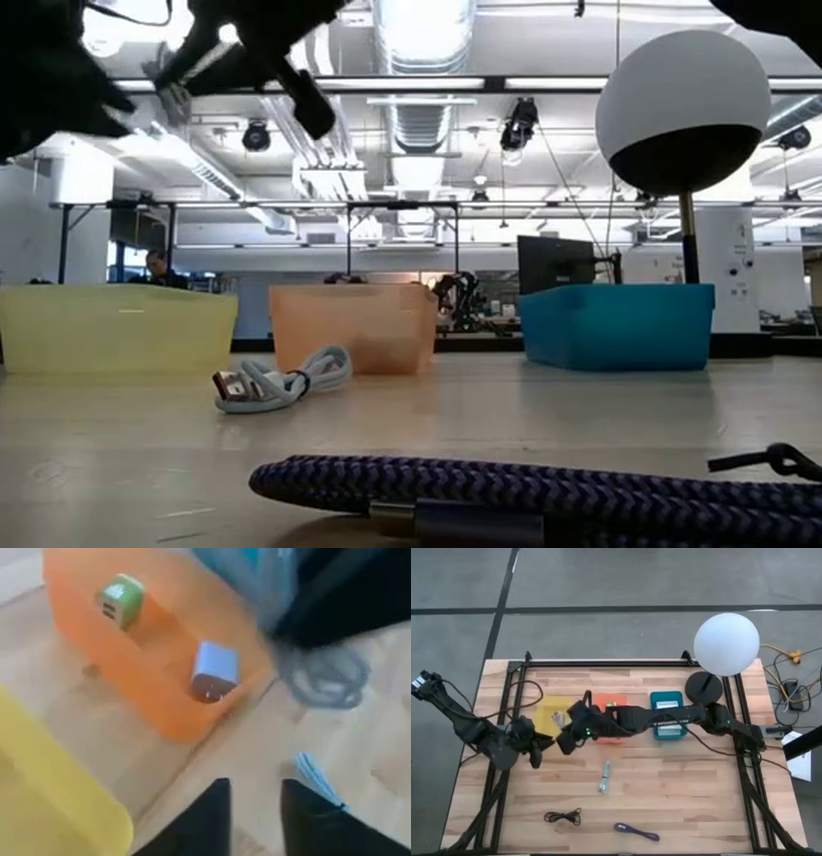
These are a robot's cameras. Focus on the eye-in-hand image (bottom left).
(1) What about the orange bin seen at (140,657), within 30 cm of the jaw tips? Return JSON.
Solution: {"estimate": true}
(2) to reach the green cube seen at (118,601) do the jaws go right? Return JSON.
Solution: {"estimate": false}
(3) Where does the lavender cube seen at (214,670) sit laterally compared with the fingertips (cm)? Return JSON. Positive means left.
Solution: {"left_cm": 1.9}
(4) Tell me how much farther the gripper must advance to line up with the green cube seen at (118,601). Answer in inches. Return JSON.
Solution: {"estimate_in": 10.3}
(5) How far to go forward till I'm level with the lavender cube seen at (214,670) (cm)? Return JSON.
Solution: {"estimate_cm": 23.7}
